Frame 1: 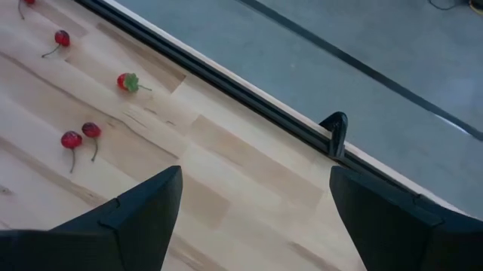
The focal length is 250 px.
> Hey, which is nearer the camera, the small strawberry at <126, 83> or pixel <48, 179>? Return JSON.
{"value": "pixel <48, 179>"}
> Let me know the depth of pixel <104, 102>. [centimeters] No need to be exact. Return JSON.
{"value_cm": 36}
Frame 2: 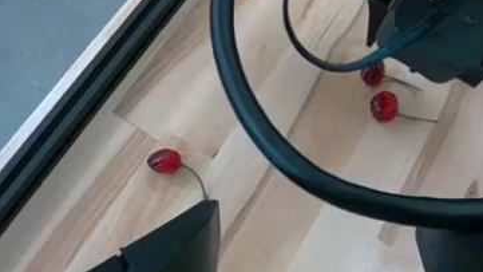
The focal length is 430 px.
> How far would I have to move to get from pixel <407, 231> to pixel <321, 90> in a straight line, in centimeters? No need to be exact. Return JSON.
{"value_cm": 13}
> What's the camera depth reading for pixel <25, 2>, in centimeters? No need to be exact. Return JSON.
{"value_cm": 140}
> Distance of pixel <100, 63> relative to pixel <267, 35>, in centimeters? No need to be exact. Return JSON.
{"value_cm": 13}
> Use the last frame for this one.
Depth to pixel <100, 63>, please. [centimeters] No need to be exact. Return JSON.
{"value_cm": 34}
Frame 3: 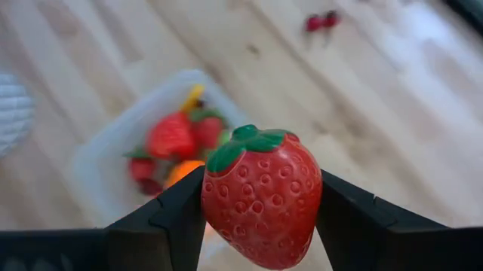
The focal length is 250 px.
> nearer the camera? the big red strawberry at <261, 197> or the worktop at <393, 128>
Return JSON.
{"value": "big red strawberry"}
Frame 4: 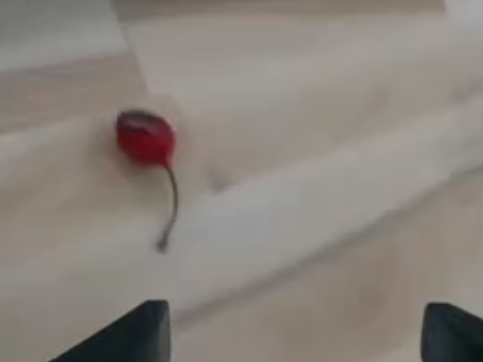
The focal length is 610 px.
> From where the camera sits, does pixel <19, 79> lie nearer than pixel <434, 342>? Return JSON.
{"value": false}
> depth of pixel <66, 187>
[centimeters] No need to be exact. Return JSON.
{"value_cm": 22}
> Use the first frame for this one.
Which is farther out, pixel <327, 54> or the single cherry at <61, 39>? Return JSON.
{"value": "pixel <327, 54>"}
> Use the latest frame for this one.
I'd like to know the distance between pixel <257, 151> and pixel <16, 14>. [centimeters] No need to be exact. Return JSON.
{"value_cm": 10}
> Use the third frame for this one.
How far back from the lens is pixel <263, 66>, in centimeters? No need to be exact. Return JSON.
{"value_cm": 34}
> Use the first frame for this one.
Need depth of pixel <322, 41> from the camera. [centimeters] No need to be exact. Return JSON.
{"value_cm": 163}
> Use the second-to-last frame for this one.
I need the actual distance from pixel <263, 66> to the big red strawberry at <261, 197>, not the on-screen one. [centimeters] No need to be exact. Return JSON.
{"value_cm": 30}
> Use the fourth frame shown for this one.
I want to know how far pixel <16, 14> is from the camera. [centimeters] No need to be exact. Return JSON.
{"value_cm": 23}
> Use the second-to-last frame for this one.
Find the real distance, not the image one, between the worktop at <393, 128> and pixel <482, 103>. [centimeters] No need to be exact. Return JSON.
{"value_cm": 13}
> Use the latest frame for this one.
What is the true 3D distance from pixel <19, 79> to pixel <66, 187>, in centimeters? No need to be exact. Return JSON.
{"value_cm": 4}
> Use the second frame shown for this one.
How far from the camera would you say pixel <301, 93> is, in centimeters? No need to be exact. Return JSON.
{"value_cm": 34}
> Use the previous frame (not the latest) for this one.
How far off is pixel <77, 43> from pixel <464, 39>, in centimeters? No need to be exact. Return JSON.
{"value_cm": 56}
